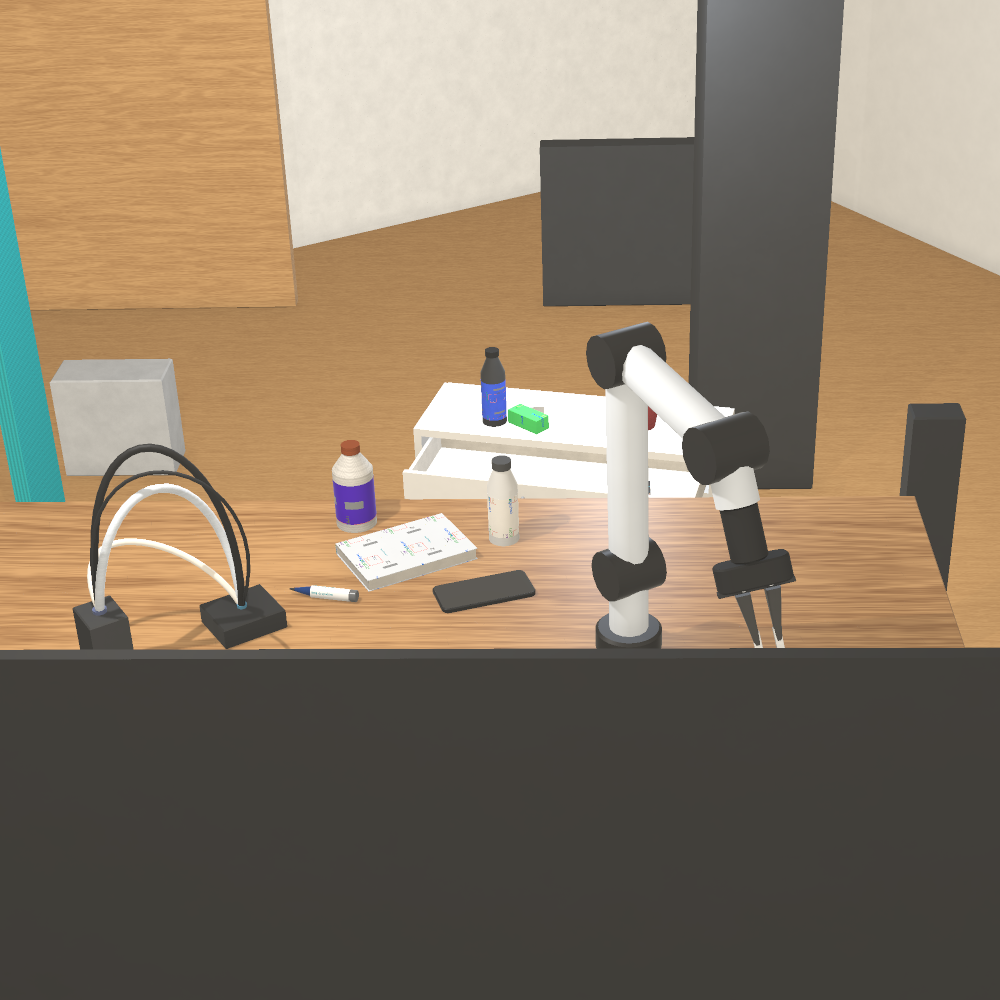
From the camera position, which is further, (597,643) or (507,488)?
(507,488)

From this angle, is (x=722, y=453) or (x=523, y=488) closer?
(x=722, y=453)

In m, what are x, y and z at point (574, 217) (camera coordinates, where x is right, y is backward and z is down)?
(0.228, -5.245, -0.864)

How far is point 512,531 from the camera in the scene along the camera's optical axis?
106.01 inches

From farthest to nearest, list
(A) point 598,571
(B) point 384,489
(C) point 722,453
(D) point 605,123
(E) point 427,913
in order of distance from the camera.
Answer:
(D) point 605,123
(B) point 384,489
(A) point 598,571
(E) point 427,913
(C) point 722,453

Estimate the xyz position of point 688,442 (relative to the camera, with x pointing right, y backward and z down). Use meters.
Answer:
(0.227, -2.066, -0.069)

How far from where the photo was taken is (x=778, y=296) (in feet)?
13.39

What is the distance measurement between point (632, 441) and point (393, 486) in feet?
7.25

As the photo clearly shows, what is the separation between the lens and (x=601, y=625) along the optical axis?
7.997 feet

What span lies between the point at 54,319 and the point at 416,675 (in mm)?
3752

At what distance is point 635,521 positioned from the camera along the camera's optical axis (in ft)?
7.61

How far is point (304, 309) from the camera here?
544.4cm

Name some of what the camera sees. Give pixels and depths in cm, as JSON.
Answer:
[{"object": "phone", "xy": [483, 591], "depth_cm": 257.4}, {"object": "bottle", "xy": [354, 490], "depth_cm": 271.4}]

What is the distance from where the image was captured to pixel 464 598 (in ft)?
8.40

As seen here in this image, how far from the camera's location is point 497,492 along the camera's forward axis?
2.65 metres

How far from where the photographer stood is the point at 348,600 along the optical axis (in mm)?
2570

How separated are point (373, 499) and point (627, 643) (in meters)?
0.56

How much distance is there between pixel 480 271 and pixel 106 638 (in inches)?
136.50
